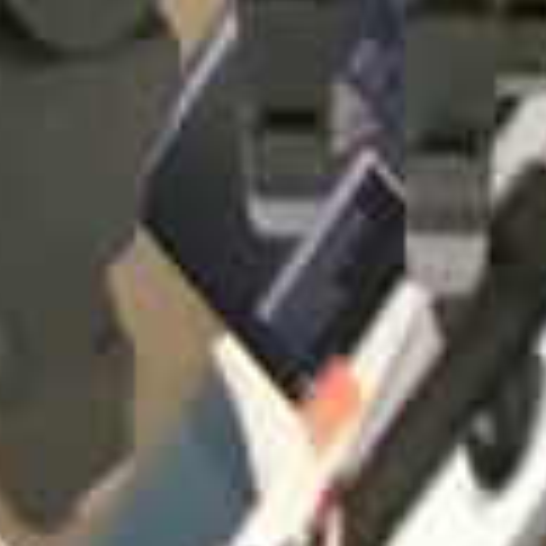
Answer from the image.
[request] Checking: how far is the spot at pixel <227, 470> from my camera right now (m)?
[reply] 2.504 m
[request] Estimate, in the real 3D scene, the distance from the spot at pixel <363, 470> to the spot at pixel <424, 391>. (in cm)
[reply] 10.7 cm
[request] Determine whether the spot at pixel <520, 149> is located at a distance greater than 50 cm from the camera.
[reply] Yep
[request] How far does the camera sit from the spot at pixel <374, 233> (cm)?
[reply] 91.8 cm
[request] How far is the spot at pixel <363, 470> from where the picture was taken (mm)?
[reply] 877 mm
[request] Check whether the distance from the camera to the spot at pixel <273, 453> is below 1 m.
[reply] Nope
